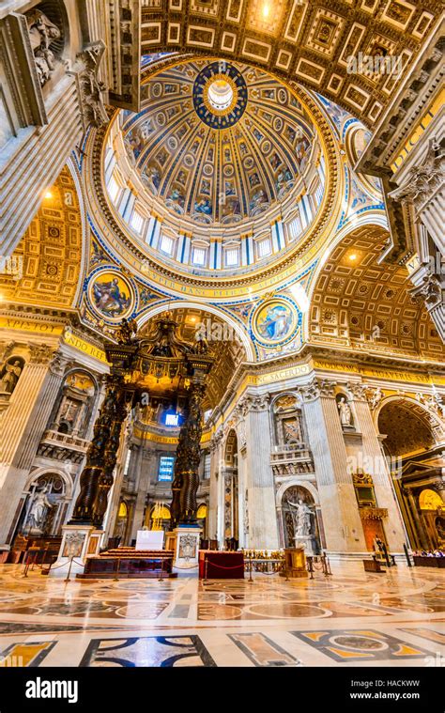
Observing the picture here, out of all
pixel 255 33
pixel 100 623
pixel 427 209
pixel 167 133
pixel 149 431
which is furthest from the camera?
pixel 149 431

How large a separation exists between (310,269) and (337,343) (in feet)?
14.8

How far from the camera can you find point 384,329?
1823 centimetres

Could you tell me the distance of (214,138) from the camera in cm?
2395

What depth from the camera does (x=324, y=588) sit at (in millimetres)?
5719

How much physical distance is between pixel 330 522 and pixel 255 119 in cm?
2573

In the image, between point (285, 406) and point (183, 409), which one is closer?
point (183, 409)

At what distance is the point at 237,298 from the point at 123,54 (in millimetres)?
14010

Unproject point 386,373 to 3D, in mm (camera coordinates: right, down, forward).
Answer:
(8957, 924, 17078)

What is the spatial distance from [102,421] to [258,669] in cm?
854

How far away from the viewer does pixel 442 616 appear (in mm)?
3080

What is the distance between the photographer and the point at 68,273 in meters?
15.5

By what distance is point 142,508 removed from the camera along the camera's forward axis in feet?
81.4

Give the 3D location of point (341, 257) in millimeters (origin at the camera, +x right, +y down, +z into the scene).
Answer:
(6214, -5158, 16344)

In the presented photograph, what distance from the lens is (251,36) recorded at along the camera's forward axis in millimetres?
9375

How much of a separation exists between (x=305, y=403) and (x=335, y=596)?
11814 mm

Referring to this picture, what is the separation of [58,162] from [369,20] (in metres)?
8.73

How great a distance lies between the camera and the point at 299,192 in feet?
67.4

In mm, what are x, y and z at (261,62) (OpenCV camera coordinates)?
(1224, -9231, 9812)

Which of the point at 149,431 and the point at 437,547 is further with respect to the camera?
the point at 149,431

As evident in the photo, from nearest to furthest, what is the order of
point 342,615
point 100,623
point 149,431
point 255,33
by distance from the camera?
point 100,623, point 342,615, point 255,33, point 149,431

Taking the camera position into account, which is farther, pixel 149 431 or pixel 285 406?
pixel 149 431

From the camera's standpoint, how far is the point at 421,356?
58.0 ft
